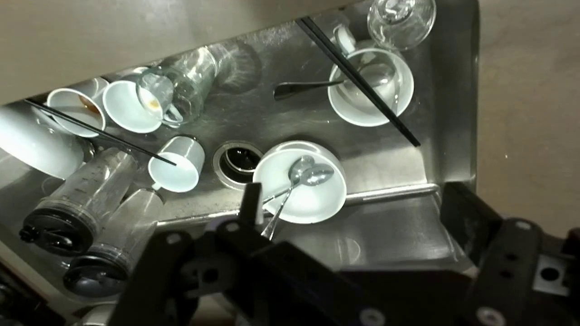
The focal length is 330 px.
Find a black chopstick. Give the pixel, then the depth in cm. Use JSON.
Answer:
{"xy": [118, 140], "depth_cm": 53.3}

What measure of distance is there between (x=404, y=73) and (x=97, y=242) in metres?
0.523

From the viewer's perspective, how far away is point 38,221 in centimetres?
45.8

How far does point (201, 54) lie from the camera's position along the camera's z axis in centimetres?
51.1

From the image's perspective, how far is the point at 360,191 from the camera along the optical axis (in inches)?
24.59

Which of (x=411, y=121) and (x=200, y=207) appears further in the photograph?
(x=200, y=207)

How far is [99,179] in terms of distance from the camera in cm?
54.9

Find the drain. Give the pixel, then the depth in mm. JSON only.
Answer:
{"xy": [244, 159], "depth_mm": 642}

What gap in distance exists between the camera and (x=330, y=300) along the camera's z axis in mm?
74

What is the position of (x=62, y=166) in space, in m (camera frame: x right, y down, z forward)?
(-0.362, 0.004, 0.524)

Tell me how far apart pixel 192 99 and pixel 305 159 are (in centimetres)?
20.7

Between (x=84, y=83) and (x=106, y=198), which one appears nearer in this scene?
(x=84, y=83)

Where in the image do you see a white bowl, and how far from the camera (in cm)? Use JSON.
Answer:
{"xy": [324, 206], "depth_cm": 59.1}

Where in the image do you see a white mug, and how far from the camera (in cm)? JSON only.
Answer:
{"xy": [188, 151], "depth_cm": 56.6}

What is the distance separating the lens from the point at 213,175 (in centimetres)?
65.4

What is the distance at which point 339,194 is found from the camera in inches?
22.47

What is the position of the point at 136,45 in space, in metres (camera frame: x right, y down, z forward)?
(-0.150, -0.114, 0.320)

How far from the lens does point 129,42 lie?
319 millimetres

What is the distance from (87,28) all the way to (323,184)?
40.3 cm

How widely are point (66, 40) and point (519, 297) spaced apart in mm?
396

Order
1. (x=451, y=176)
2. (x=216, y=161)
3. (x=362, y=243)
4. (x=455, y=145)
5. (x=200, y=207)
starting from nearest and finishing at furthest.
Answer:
1. (x=455, y=145)
2. (x=451, y=176)
3. (x=362, y=243)
4. (x=216, y=161)
5. (x=200, y=207)
